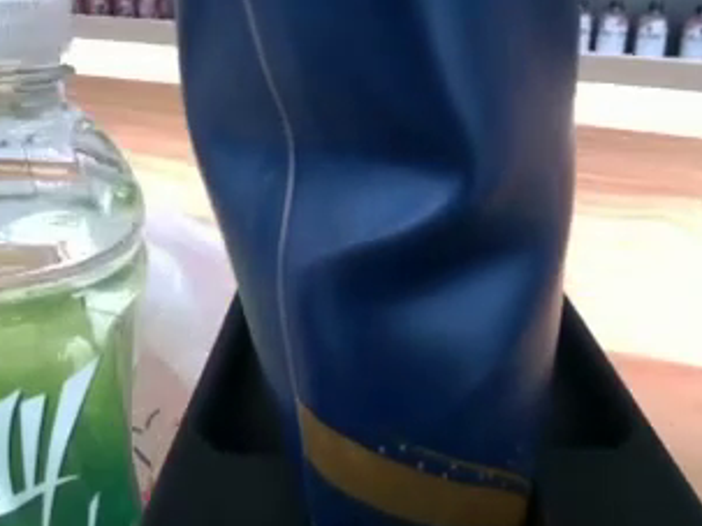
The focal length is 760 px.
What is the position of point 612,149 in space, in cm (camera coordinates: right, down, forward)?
(16.2, -7.0, 47.4)

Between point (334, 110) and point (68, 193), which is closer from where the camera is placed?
point (334, 110)

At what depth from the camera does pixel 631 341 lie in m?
0.51

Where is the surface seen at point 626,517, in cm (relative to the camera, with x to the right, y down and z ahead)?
(2.6, 2.4, 7.3)

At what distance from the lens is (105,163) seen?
0.17 metres

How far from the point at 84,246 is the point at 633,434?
127 millimetres

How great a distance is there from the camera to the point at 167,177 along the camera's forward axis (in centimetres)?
56.3

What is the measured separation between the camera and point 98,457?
197 mm

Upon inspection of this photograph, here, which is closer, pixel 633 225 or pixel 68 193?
pixel 68 193

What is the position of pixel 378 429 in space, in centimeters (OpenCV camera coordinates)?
(0.2, 1.4, 6.5)

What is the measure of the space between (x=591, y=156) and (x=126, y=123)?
32.7 centimetres

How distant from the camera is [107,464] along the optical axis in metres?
0.20

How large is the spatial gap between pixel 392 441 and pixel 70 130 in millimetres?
131

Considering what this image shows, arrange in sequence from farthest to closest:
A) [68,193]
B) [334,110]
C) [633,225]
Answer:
[633,225]
[68,193]
[334,110]

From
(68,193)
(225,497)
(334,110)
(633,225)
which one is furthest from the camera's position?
(633,225)

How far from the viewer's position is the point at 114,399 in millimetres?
194

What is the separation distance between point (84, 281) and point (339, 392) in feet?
0.40

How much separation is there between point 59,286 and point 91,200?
0.02 m

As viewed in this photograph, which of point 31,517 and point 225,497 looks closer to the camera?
point 225,497

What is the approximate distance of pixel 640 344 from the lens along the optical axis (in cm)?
50.8

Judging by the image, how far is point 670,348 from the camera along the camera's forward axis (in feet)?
1.65

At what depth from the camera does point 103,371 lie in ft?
0.61

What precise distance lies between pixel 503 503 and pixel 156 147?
1.711 ft
